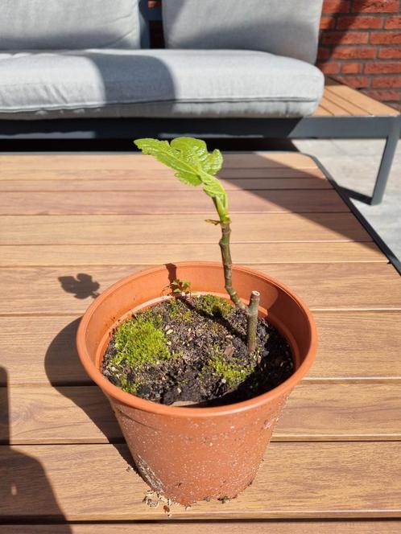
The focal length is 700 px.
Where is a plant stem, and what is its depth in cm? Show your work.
Location: (233, 293)
Edge pixels: (221, 221), (253, 351)
Apparent size = sqrt((253 - 221)**2 + (351 - 221)**2) = 134 px
True size ~ 10.1 cm
Distance from the camera = focal length * true size / apparent size = 700 * 10.1 / 134 = 52.8 cm
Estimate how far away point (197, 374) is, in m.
0.537
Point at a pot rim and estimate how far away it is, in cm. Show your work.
Location: (189, 409)
Edge pixels: (80, 356), (315, 353)
Apparent size = sqrt((315 - 80)**2 + (356 - 353)**2) = 235 px
True size ~ 15.9 cm
Distance from the camera = focal length * true size / apparent size = 700 * 15.9 / 235 = 47.4 cm
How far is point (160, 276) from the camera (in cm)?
58.4
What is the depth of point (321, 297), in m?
0.736
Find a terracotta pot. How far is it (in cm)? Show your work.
Location: (193, 431)
Edge pixels: (191, 262), (203, 499)
Apparent size = sqrt((203 - 191)**2 + (499 - 262)**2) = 237 px
True size ~ 17.4 cm
Distance from the camera = focal length * true size / apparent size = 700 * 17.4 / 237 = 51.4 cm
